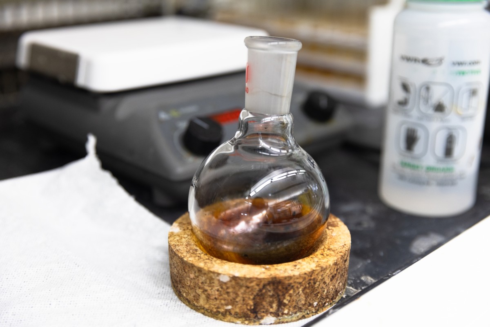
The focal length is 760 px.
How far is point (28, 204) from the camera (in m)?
0.518
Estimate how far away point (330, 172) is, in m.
0.669
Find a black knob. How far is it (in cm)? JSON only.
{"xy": [203, 135], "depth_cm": 53.7}
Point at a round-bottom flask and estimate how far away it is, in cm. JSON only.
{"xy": [261, 174], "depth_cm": 41.9}
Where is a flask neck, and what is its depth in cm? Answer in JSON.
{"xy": [270, 74], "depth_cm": 41.2}
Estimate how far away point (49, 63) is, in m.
0.623
